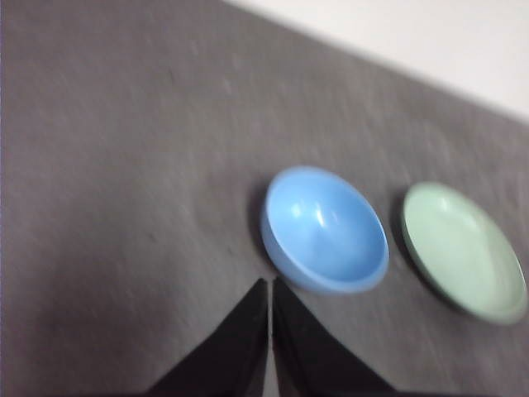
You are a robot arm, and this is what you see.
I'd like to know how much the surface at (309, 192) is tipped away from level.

59°

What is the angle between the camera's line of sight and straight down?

44°

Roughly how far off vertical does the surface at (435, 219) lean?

89°

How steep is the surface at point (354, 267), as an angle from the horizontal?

60°

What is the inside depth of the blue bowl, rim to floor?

4.7 cm

